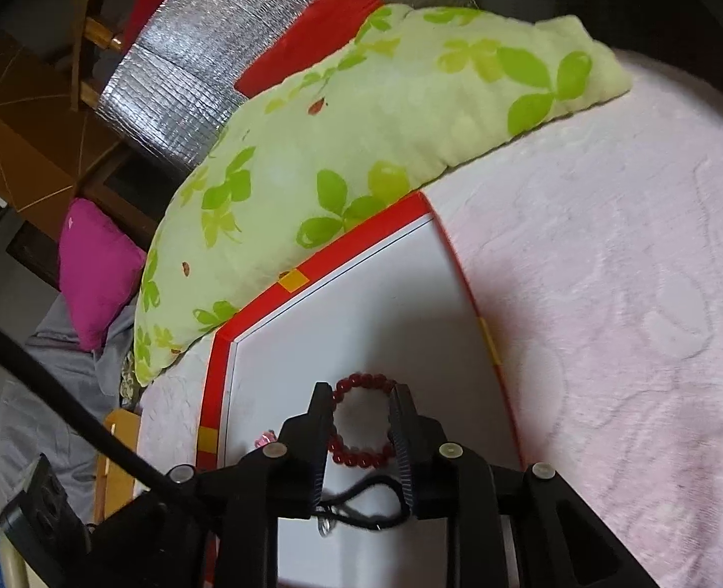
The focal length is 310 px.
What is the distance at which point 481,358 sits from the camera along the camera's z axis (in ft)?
0.509

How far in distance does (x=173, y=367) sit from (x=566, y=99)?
0.658 metres

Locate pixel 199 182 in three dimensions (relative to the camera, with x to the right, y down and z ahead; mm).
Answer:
(-239, -169, 392)

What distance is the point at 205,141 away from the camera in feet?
2.536

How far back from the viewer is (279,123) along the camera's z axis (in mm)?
292

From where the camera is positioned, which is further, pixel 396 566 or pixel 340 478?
pixel 340 478

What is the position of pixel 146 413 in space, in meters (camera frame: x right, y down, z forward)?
(-0.431, 0.234, 0.474)

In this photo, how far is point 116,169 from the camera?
688 millimetres

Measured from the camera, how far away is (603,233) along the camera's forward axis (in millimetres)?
144

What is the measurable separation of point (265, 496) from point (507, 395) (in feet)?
0.388

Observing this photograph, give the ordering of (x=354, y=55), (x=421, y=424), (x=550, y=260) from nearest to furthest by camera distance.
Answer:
1. (x=421, y=424)
2. (x=550, y=260)
3. (x=354, y=55)

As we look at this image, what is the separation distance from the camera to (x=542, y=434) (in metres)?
0.119

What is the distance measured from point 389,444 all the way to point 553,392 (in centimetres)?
9.3

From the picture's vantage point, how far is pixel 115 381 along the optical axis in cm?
55.4

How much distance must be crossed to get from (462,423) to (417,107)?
229 millimetres

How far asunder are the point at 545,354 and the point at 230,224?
31.6cm

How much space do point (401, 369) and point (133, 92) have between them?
1.029 m

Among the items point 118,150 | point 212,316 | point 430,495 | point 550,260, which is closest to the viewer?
point 430,495

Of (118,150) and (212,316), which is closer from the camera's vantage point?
(212,316)

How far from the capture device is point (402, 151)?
236 millimetres

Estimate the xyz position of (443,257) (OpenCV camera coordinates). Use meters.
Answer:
(0.056, -0.025, 0.205)

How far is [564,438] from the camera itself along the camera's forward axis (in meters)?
0.111

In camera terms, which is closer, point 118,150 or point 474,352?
point 474,352
